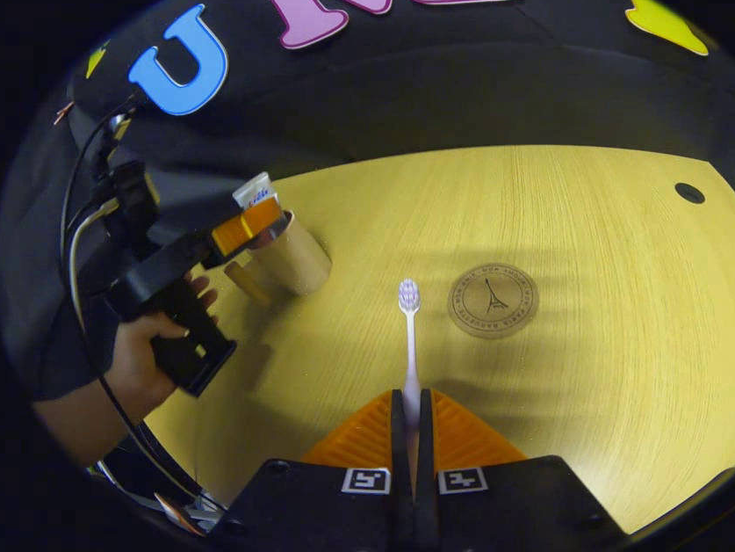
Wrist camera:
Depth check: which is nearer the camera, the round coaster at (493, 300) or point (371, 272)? the round coaster at (493, 300)
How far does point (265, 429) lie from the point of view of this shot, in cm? 27.6 centimeters
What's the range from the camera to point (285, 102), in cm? 42.1 centimeters
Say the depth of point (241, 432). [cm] 28.3 centimeters
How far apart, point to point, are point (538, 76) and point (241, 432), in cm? 68.5 centimeters
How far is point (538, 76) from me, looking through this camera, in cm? 25.0 centimeters
